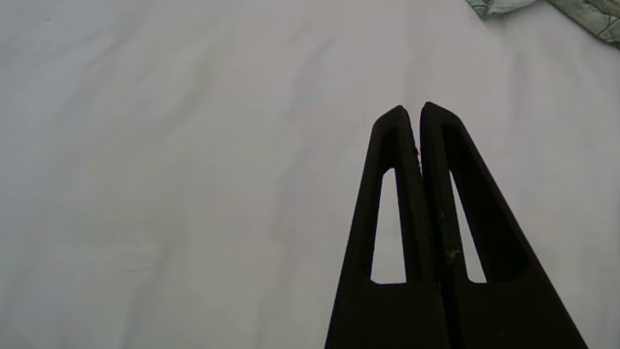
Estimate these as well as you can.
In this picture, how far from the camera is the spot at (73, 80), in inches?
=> 13.8
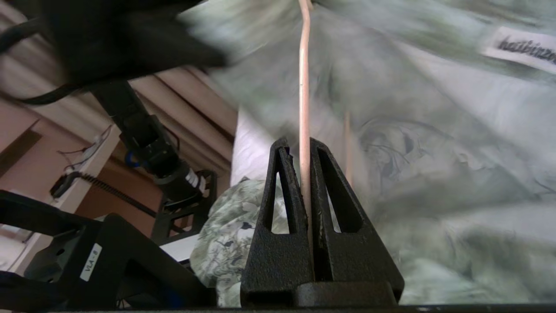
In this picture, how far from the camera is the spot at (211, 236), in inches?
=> 19.9
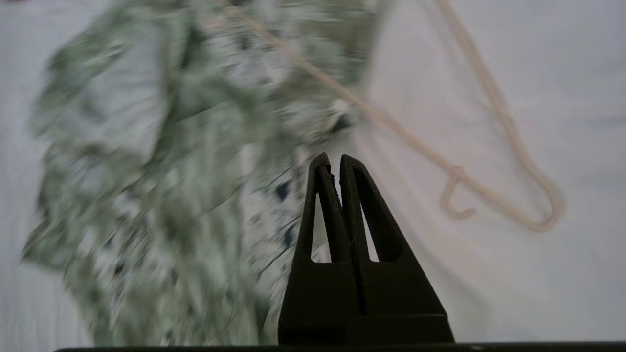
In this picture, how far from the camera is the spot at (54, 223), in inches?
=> 19.8
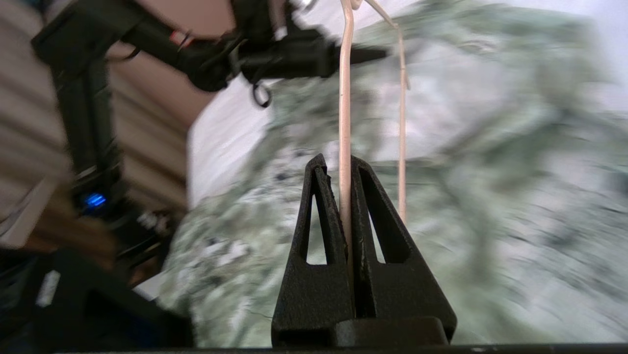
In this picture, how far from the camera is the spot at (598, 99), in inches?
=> 9.3
